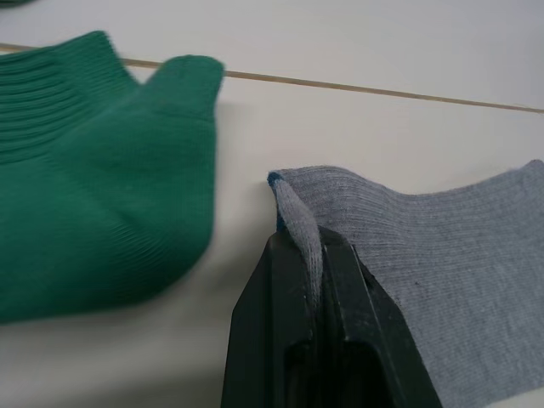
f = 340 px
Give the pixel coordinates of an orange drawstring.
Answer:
not in frame
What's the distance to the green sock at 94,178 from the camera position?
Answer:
3.8 in
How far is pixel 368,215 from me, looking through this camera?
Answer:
4.1 in
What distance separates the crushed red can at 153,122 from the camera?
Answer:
not in frame
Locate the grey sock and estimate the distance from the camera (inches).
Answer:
442,254, 4.5 in
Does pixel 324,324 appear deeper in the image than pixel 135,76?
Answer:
no
